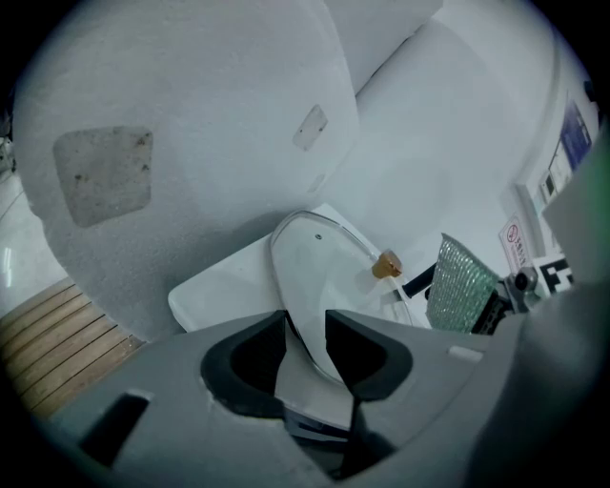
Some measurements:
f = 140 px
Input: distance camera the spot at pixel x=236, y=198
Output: About 6.2 in
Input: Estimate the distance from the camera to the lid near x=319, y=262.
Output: About 8.8 in
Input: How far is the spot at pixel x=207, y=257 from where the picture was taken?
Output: About 7.3 in
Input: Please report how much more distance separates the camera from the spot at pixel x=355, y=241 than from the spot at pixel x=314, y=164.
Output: About 2.8 in
